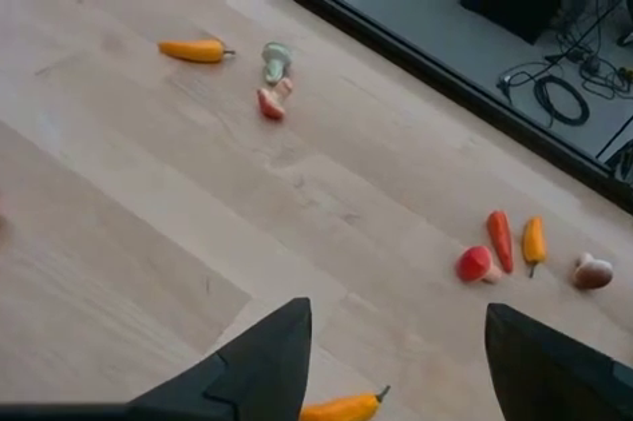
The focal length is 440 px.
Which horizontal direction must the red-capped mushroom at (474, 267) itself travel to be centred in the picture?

left

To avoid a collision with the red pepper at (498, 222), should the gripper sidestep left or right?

left

